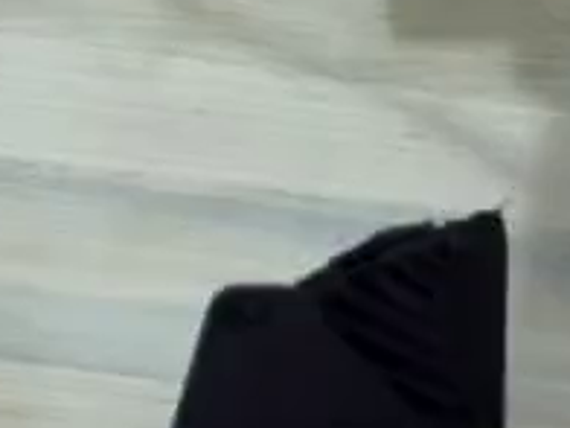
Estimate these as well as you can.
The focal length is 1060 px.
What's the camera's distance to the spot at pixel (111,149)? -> 39.9 cm
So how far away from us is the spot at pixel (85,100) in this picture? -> 39.1 cm
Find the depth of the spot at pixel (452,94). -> 36.3 cm
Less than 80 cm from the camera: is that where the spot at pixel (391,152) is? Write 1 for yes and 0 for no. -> 1
